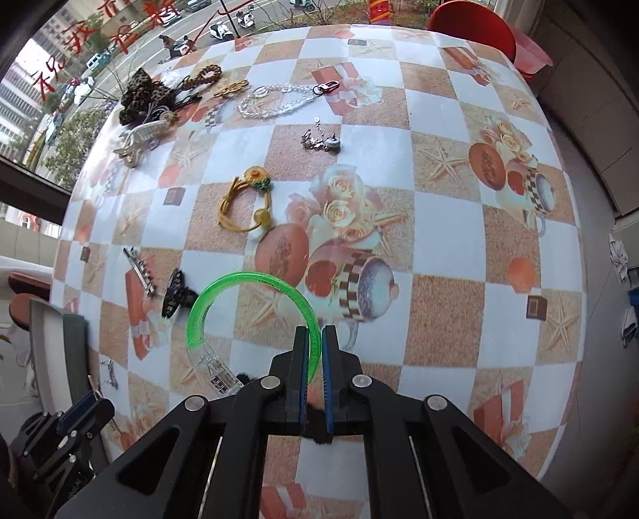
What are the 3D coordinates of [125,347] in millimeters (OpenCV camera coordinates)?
(-199, 80, 196)

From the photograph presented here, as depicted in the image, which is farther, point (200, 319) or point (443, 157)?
point (443, 157)

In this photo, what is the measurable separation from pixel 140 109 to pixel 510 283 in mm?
484

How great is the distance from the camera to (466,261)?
162mm

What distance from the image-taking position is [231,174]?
20.5cm

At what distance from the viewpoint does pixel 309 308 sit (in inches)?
5.16

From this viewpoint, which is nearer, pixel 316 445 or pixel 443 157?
pixel 316 445

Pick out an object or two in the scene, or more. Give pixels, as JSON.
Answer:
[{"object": "crystal chain", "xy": [280, 102]}, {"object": "yellow cord hair tie", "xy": [244, 204]}, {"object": "green translucent bangle", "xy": [248, 308]}]

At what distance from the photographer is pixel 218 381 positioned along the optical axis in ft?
0.449

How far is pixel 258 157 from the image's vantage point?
204mm

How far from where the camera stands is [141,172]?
0.758ft

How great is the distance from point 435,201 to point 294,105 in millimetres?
167

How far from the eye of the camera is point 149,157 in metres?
0.233

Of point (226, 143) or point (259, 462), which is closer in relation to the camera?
point (259, 462)

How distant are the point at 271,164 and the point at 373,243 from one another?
11.3cm

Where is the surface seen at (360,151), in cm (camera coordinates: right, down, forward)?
(4.1, -10.3, 19.0)

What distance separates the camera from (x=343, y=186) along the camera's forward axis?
0.187m

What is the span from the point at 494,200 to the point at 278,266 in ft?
0.633
